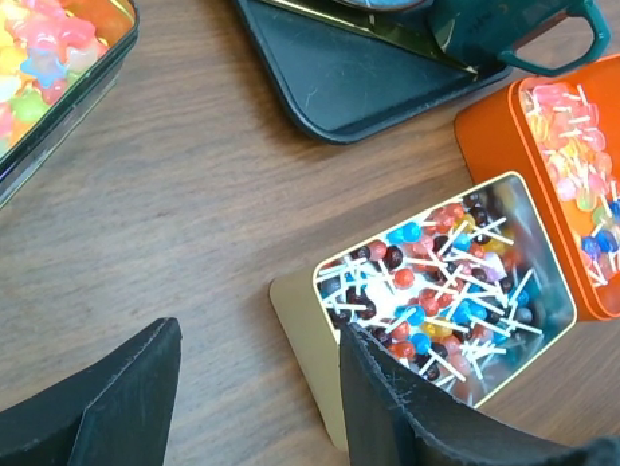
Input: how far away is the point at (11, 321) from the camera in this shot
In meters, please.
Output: around 0.234 m
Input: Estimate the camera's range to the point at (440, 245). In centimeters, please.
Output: around 36.4 cm
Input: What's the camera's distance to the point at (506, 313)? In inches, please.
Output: around 14.9 in
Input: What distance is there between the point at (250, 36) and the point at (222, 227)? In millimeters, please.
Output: around 116 mm
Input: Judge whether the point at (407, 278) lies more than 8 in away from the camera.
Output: yes
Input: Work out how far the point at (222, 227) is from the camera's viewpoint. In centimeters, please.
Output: around 29.8 cm
